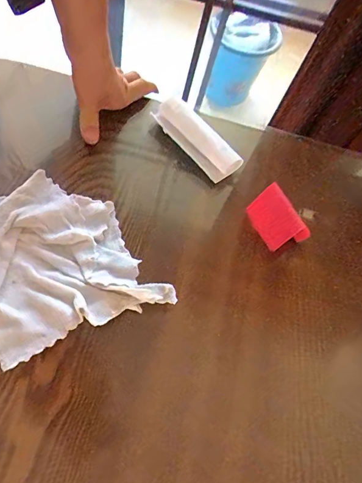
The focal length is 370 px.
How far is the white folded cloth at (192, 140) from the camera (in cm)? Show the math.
Edge pixels: (161, 102), (232, 174)
Real span ~ 12.4 cm
Span in pixels = sqrt((232 - 161)**2 + (174 - 102)**2) = 101 px
Depth = focal length * real span / span in pixels = 370 * 12.4 / 101 = 45.4 cm
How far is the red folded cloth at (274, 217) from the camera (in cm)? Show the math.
Edge pixels: (264, 189), (301, 242)
Real span ~ 7.7 cm
Span in pixels = sqrt((301 - 264)**2 + (242 - 189)**2) = 65 px
Depth = focal length * real span / span in pixels = 370 * 7.7 / 65 = 43.8 cm
